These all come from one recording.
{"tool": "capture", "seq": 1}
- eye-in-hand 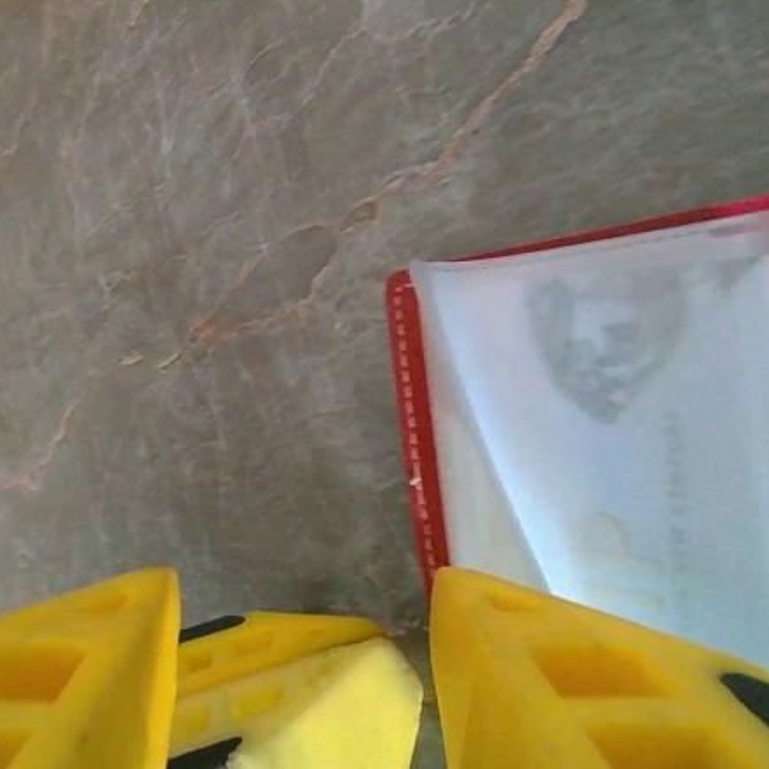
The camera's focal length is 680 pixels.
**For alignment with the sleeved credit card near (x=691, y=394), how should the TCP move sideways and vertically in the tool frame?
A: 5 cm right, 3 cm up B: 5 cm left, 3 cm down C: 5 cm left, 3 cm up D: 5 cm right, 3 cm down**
A

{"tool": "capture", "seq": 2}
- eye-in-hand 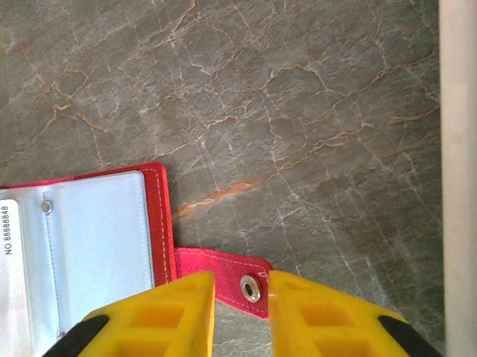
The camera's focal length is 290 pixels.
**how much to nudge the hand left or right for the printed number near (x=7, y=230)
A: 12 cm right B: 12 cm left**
B

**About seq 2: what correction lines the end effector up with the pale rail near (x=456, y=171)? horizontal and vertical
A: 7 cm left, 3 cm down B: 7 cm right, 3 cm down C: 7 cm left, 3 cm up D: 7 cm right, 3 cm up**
D

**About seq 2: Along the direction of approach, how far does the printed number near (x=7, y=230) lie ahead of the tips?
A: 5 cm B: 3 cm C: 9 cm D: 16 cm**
A

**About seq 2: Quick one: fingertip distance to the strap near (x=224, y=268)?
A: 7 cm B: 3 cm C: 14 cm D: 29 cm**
B

